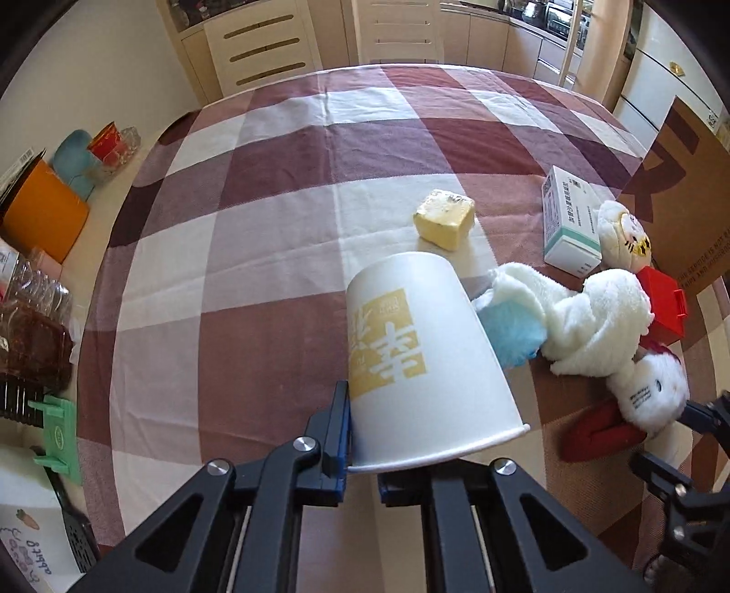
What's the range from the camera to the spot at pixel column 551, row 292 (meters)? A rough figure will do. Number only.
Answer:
0.14
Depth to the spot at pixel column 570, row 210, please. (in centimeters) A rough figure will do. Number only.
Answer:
15
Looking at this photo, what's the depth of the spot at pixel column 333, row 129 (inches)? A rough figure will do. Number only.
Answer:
10
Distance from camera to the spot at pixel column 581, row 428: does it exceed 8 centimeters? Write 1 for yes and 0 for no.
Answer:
1
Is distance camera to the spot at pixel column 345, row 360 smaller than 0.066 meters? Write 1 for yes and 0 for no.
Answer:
0
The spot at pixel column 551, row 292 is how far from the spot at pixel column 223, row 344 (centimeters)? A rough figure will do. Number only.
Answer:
21
